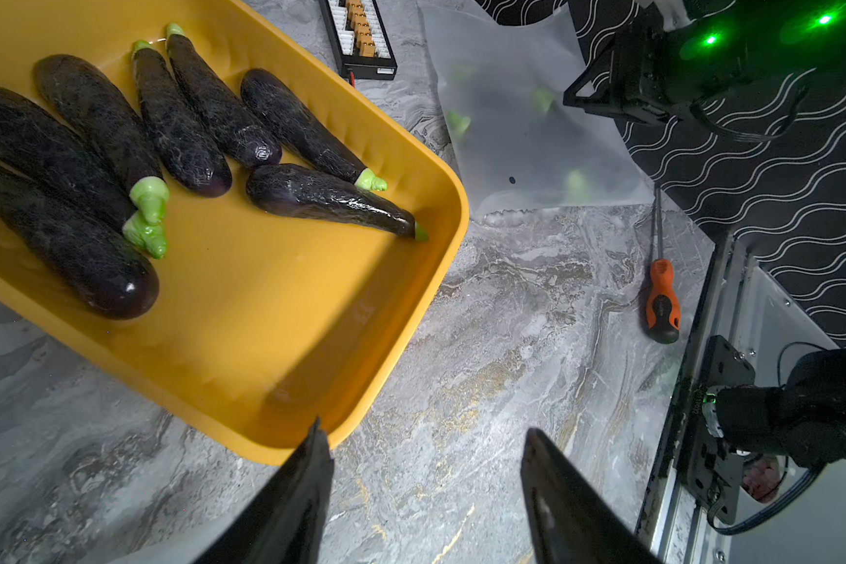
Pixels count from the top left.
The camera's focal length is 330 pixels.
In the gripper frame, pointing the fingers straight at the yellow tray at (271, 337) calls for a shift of 0.13 meters to the left and 0.08 meters down.
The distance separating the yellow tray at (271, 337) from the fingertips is 0.21 meters.
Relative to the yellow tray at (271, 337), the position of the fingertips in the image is lower.
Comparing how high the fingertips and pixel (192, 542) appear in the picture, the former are higher.
